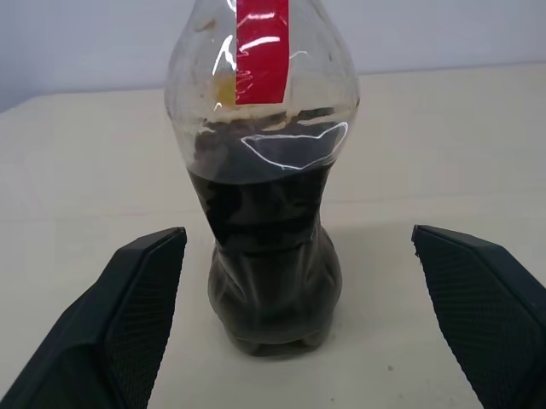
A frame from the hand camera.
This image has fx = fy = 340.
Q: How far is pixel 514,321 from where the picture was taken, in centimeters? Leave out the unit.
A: 6.2
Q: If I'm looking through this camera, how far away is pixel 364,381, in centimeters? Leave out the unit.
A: 13.0
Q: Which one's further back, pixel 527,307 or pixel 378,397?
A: pixel 378,397
